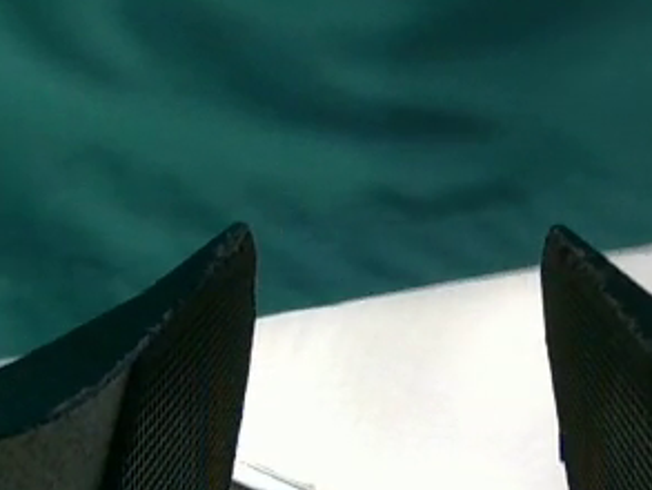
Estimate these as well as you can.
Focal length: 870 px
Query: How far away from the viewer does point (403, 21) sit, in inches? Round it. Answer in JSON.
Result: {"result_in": 9}
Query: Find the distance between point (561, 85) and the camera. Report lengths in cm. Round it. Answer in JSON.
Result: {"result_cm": 22}
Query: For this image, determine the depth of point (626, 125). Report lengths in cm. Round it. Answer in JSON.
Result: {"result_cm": 22}
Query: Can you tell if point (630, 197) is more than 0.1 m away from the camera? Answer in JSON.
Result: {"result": true}
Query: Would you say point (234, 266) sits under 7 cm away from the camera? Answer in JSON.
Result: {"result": false}
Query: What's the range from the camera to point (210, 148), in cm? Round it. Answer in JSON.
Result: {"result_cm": 25}
